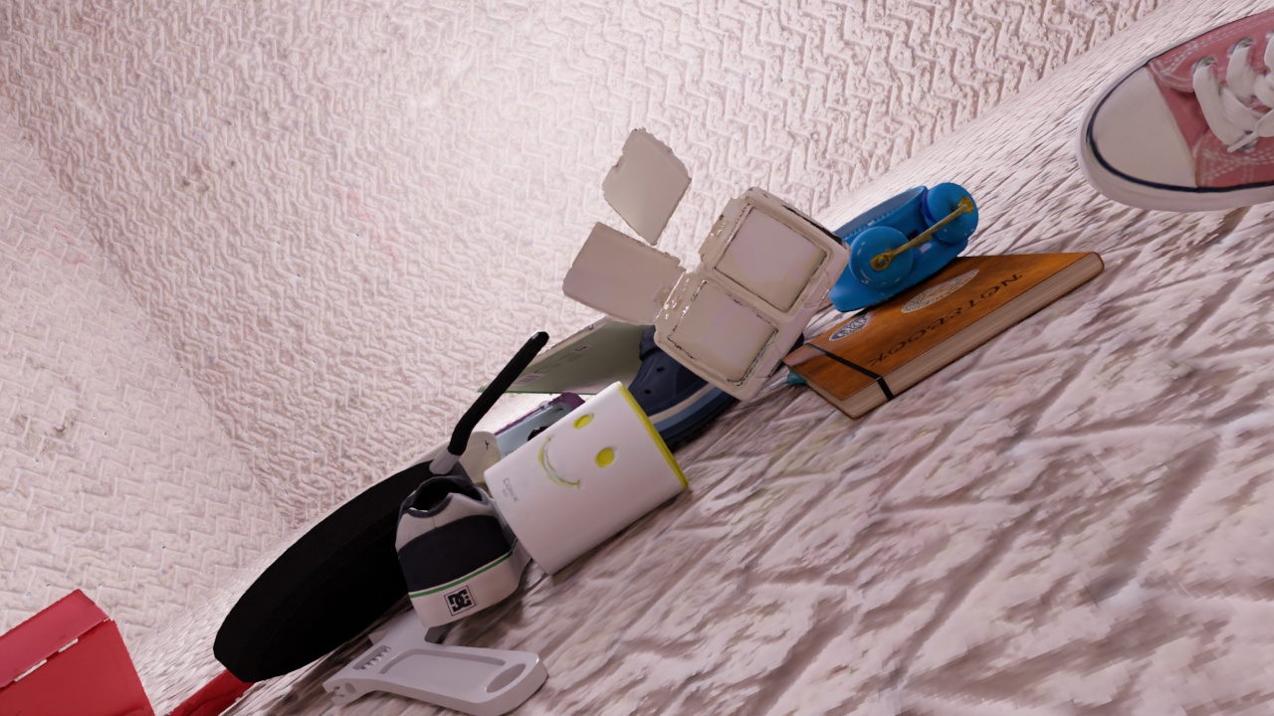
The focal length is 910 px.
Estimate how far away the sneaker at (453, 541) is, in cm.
63.3
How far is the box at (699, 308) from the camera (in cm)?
67.1
